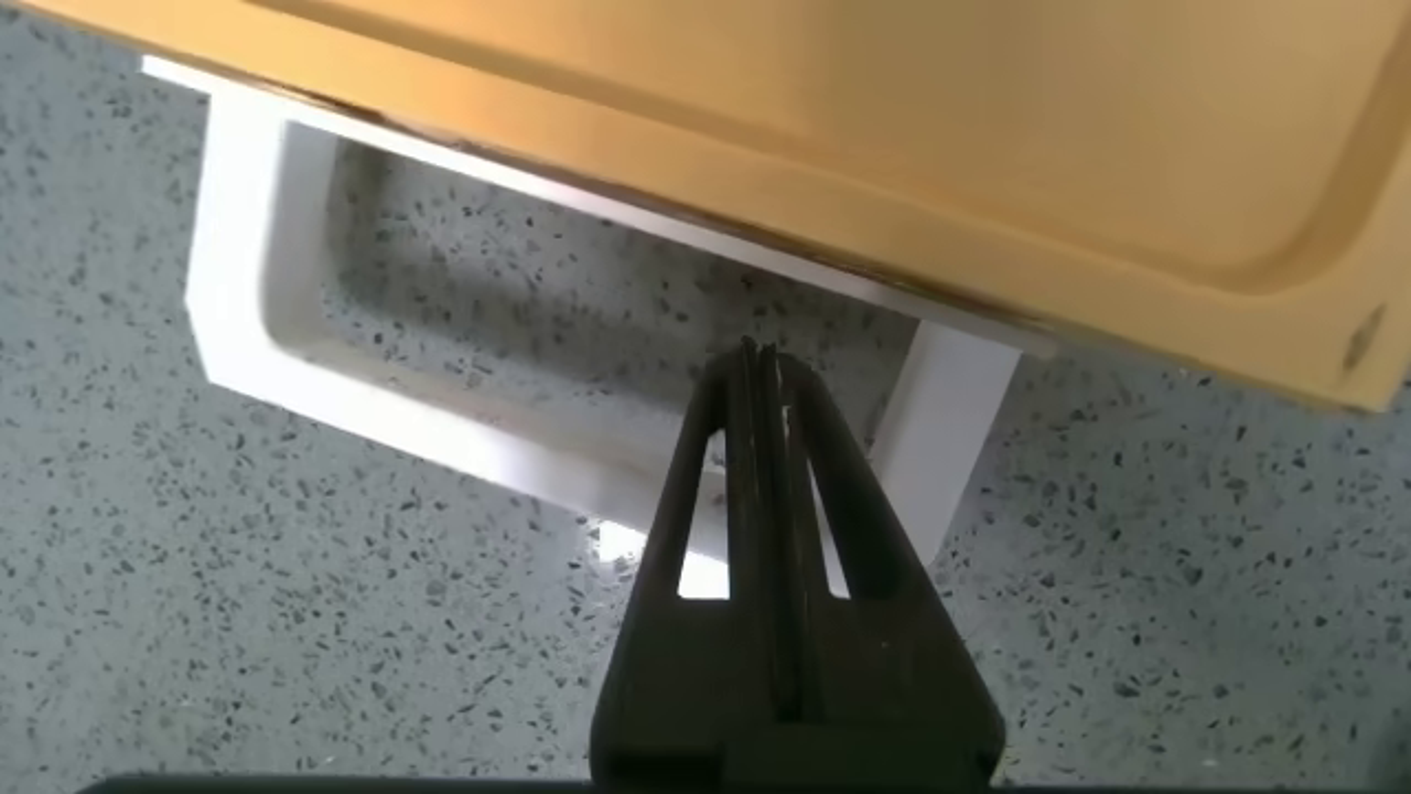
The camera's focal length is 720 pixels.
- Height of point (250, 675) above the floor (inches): 0.0
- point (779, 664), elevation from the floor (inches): 3.9
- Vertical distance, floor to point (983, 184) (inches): 3.0
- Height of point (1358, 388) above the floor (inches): 3.1
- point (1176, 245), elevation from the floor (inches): 3.0
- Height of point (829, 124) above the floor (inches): 3.0
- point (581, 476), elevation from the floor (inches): 1.7
